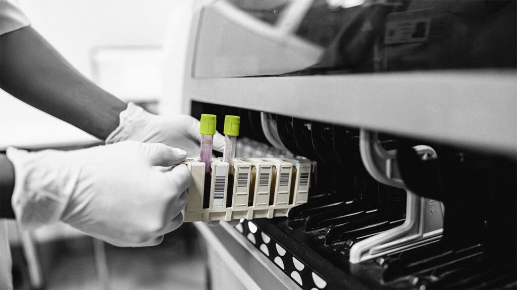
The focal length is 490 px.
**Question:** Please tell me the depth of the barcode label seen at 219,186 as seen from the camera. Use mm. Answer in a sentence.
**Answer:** The barcode label seen at 219,186 appears at a camera distance of 521 millimeters.

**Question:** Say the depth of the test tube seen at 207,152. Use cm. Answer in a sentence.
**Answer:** The depth of the test tube seen at 207,152 is 54.5 centimeters.

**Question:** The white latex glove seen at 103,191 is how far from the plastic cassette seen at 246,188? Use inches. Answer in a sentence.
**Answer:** The real-world distance between the plastic cassette seen at 246,188 and the white latex glove seen at 103,191 is approximately 5.8 inches.

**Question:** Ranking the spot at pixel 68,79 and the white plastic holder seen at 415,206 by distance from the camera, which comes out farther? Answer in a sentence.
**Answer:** Out of the spot at pixel 68,79 and the white plastic holder seen at 415,206, the one further from the camera is the spot at pixel 68,79.

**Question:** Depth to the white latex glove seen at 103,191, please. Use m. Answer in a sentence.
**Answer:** In this image, the depth of the white latex glove seen at 103,191 is roughly 0.487 meters.

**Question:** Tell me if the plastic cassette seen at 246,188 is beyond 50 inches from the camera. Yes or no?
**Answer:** no

